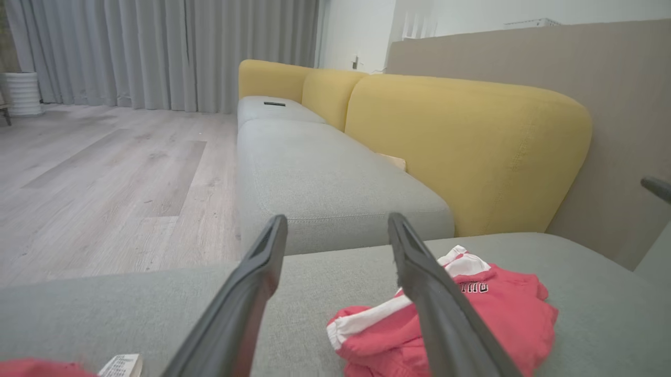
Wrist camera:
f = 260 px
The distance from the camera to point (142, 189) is 122.3 centimeters.
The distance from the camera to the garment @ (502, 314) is 27.0 centimeters.
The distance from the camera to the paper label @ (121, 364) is 20.7 centimeters.
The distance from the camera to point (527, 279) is 33.7 centimeters.
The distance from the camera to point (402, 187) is 74.2 centimeters.
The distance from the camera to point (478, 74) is 105.2 centimeters.
